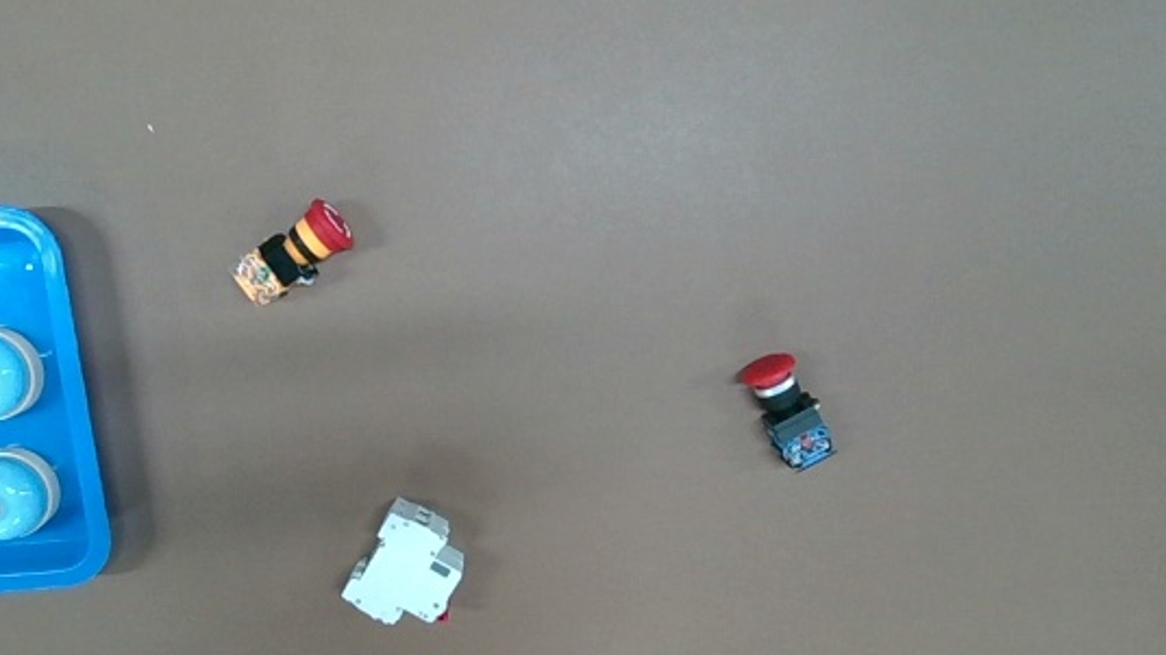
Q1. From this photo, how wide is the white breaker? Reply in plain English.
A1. Probably around 61 millimeters.

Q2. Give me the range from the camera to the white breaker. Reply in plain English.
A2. That's 588 millimeters.

